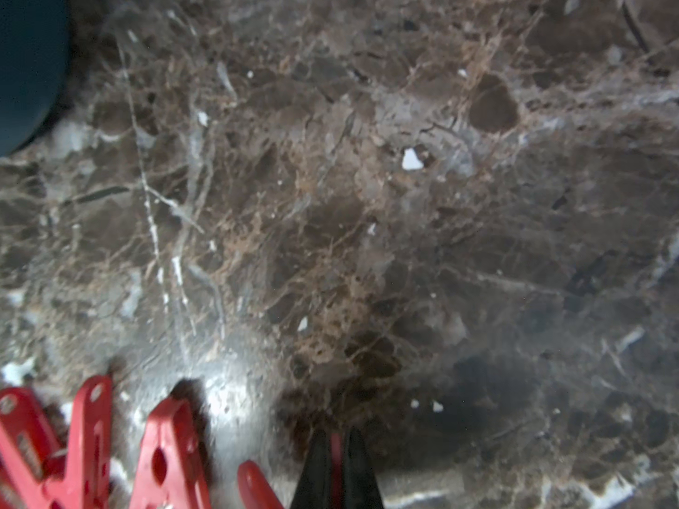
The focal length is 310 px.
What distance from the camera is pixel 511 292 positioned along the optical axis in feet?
0.352

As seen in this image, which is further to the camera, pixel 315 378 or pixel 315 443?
pixel 315 378

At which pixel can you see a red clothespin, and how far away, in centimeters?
(260, 492), 8.7 centimeters

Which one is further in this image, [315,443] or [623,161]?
[623,161]

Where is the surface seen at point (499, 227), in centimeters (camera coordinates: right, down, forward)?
(5.3, -0.8, 10.5)

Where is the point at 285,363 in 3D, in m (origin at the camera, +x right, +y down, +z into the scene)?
(-0.019, 0.035, 0.106)

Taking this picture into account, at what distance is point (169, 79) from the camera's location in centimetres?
9.8

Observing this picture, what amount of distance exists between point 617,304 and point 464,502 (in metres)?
0.085

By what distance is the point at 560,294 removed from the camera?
0.354 feet

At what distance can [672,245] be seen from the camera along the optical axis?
10.8 cm

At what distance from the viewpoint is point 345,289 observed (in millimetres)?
105

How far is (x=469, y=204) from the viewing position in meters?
0.105

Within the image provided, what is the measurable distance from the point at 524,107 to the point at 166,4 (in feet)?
0.380

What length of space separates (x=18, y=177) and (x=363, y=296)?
0.117 metres

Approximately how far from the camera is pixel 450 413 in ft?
0.360

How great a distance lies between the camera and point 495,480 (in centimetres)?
11.2

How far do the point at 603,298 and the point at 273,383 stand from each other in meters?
0.116
